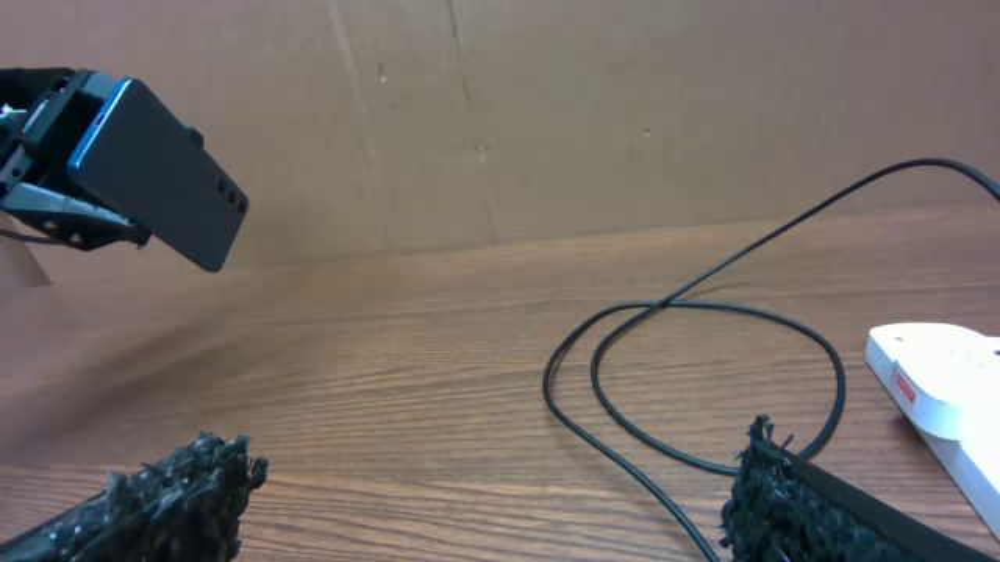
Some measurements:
- How far should the hand move laterally to line up with the white adapter at [932, 359]? A rough figure will do. Tell me briefly.
- Just about 23 centimetres to the right.
- I need the approach-axis distance from the fingertips to the white adapter at [932, 359]. A rough figure will do. Tell me briefly.
- Around 16 centimetres forward.
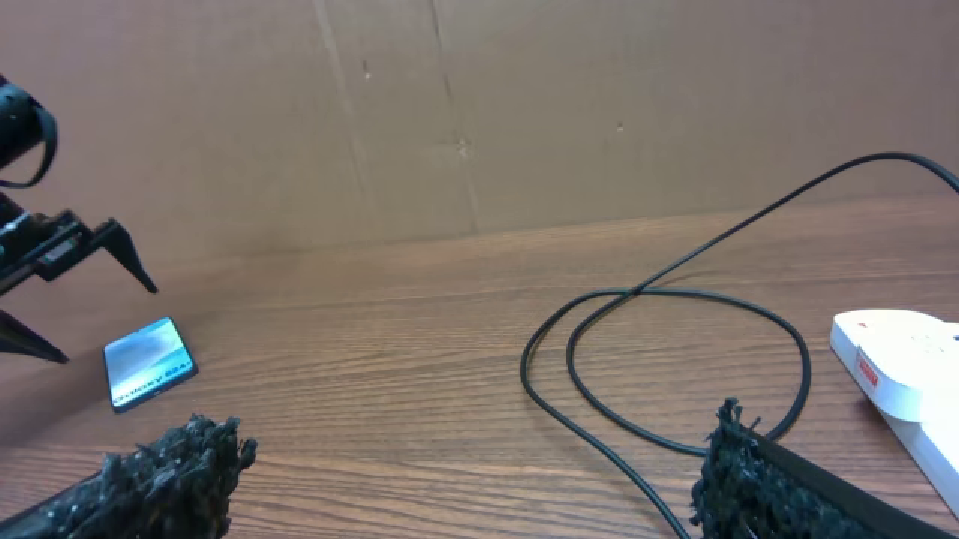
- How far should the hand move laterally to line up with the white adapter at [893, 345]? A rough figure will do. Tell me briefly.
- Just about 23 centimetres to the right.
- I need the approach-axis distance from the fingertips to the white adapter at [893, 345]. A rough figure will do. Tell me briefly.
- Around 16 centimetres forward.
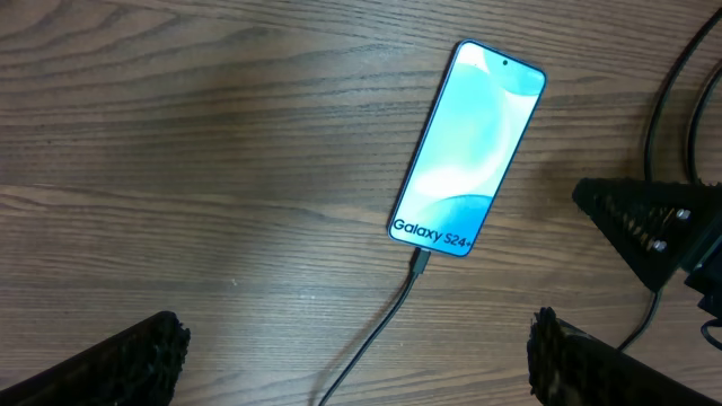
- How far should the hand move laterally to line up with the phone at [492, 88]? A rough figure will do. Tell me briefly.
- Just about 10 centimetres to the right.
- I need the approach-axis distance from the fingertips to the phone at [492, 88]. A rough figure will do. Tell me briefly.
- Around 21 centimetres forward.
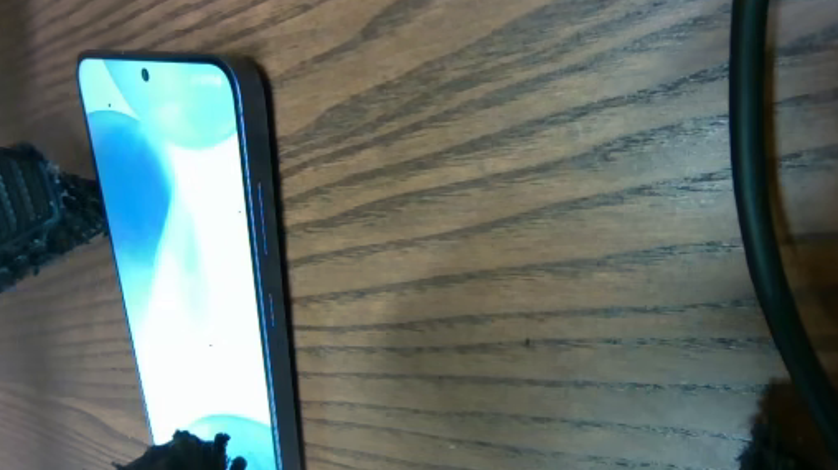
- How far should the hand move laterally to line up with the phone at [174, 106]? A rough figure will do. Tell me briefly.
- Just about 8 centimetres to the left.
- I need the approach-axis distance from the fingertips to the phone at [174, 106]. A rough figure will do. Tell me briefly.
- Around 7 centimetres forward.
